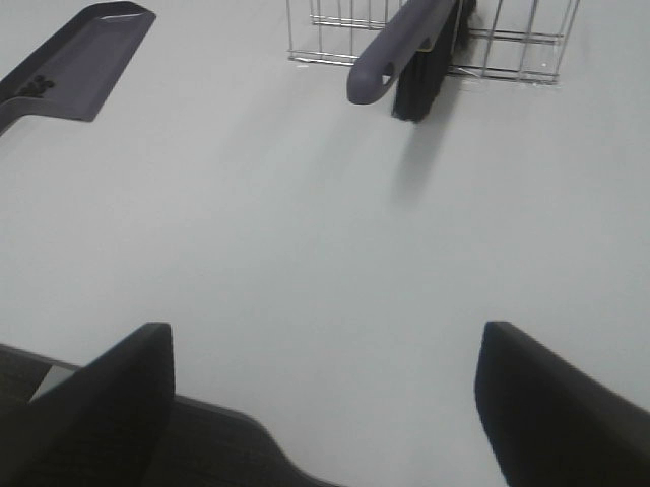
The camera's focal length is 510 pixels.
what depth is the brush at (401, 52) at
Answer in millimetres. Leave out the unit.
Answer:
367
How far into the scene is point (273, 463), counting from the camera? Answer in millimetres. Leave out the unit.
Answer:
319
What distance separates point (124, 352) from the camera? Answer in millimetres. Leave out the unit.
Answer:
98
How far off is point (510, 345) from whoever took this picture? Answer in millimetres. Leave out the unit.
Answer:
104
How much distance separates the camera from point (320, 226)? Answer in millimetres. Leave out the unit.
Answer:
435
